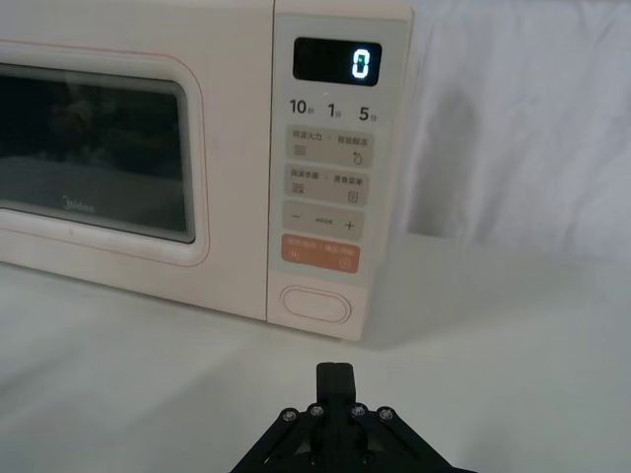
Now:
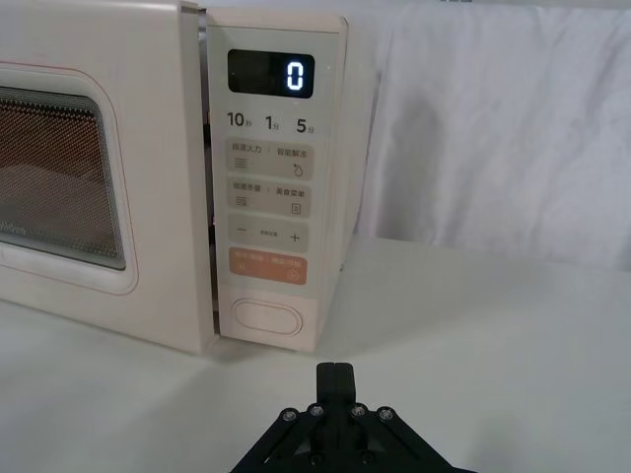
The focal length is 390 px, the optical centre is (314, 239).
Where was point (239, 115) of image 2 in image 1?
[301, 103]
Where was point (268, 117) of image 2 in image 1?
[331, 105]
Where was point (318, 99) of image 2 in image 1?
[383, 86]
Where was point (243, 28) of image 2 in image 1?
[312, 15]
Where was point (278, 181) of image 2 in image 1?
[337, 169]
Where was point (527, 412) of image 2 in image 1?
[576, 407]
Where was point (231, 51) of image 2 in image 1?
[298, 39]
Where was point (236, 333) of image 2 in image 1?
[282, 320]
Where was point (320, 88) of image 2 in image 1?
[386, 76]
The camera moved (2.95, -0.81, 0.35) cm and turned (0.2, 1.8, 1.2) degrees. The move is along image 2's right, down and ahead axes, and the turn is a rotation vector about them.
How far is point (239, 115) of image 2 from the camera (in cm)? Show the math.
Match in image 1: (301, 103)
Lens distortion: small
Corrected for the turn = (301, 103) rotated by (-0.2, -1.8, -1.2) degrees = (286, 105)
Disparity in x = 286 - 239 = 47 px
Pixels from centre = 286 - 314 = -28 px
Depth = (focal length × move right - pixels from centre × move ahead) / disparity = (390 × 2.95 - (-28) × 0.35) / 47 = (1150.5 - (-9.8)) / 47 = 1160.3 / 47 = 24.7 cm
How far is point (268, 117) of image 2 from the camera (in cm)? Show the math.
Match in image 1: (331, 105)
Lens distortion: small
Corrected for the turn = (331, 105) rotated by (-0.2, -1.8, -1.2) degrees = (316, 106)
Disparity in x = 316 - 268 = 48 px
Pixels from centre = 316 - 314 = 2 px
Depth = (focal length × move right - pixels from centre × move ahead) / disparity = (390 × 2.95 - 2 × 0.35) / 48 = (1150.5 - 0.7) / 48 = 1149.8 / 48 = 24.0 cm
